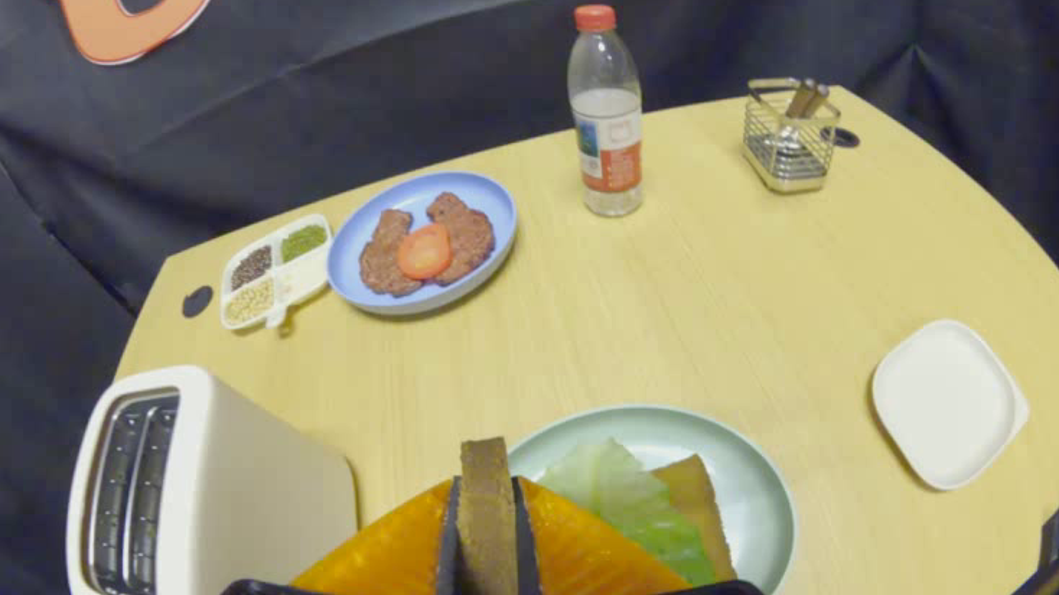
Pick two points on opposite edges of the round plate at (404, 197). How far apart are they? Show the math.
Real size ≈ 21.0 cm
Edge pixels: (329, 275), (515, 212)
Size in the image = √((515 - 329)² + (275 - 212)²) = 196 px
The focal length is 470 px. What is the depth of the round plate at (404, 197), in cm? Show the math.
Depth = focal length × real size / size in the image = 470 × 21.0 / 196 = 50.4 cm
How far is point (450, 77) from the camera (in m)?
0.63
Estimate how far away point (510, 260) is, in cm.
45.3
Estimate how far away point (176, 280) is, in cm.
59.7
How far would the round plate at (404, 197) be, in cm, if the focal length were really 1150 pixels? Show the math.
Depth = focal length × real size / size in the image = 1150 × 21.0 / 196 = 123.2 cm
